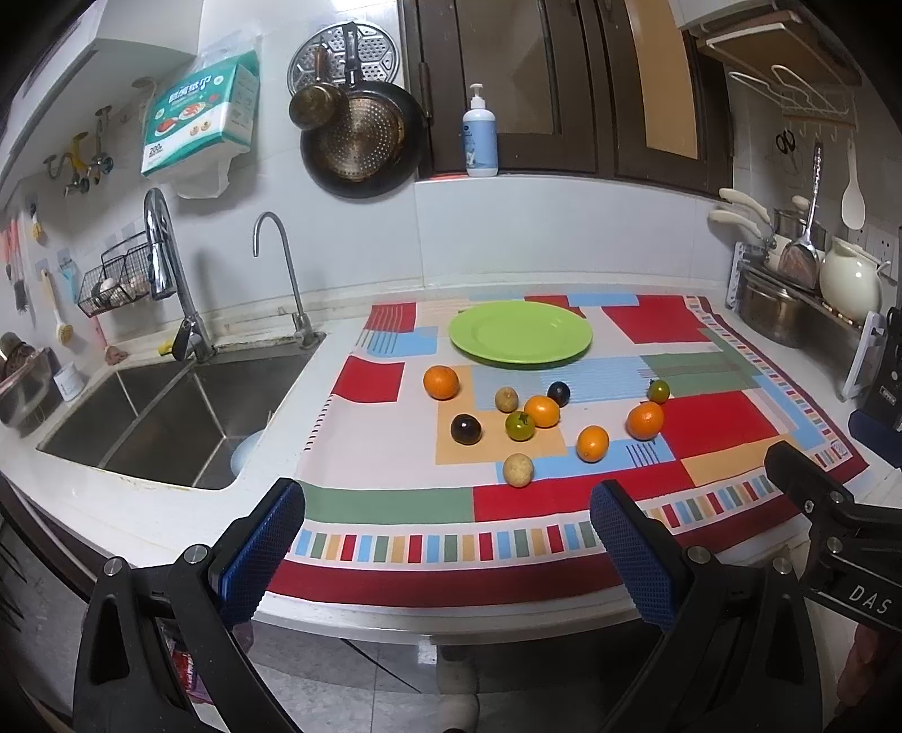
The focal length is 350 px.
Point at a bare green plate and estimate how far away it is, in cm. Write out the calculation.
Position in the image: (521, 333)
Opposite edges: (447, 328), (593, 337)
Span in the image = √((593 - 447)² + (337 - 328)²) = 146 px
True span ≈ 21.8 cm
Depth = focal length × true span / span in the image = 350 × 21.8 / 146 = 52.3 cm
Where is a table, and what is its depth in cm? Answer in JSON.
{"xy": [168, 507], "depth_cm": 26.2}
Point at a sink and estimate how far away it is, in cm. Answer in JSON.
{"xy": [164, 417], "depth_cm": 50.9}
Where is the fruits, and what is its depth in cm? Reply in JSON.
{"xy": [536, 417], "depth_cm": 33.7}
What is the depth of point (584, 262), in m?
0.61
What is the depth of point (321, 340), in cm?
60.1
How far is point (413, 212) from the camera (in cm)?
56.6
